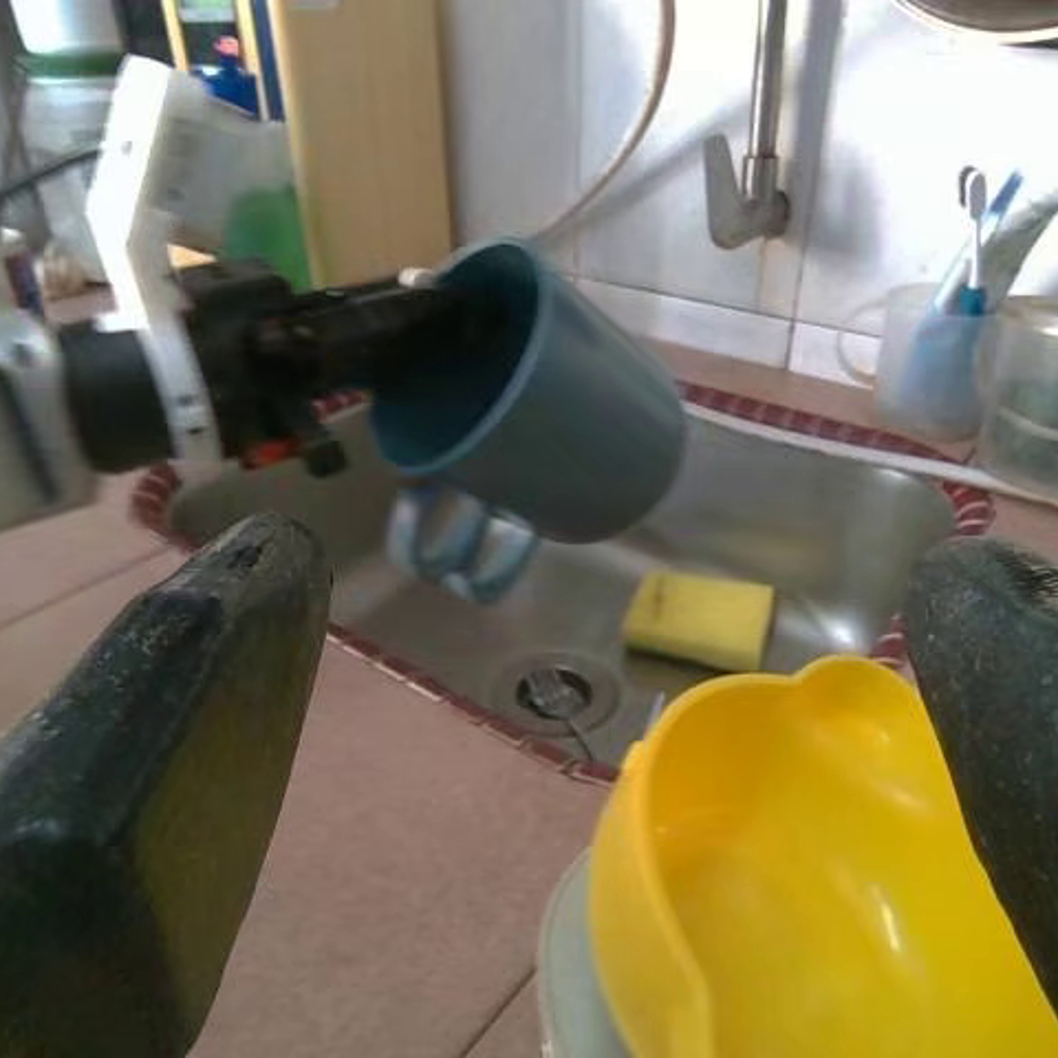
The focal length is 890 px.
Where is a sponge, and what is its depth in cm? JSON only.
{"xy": [710, 622], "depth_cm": 60.6}
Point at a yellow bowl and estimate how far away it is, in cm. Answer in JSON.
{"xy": [794, 904], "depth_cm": 21.3}
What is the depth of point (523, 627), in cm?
66.1
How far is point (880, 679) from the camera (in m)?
0.239
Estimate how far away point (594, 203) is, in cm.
69.7
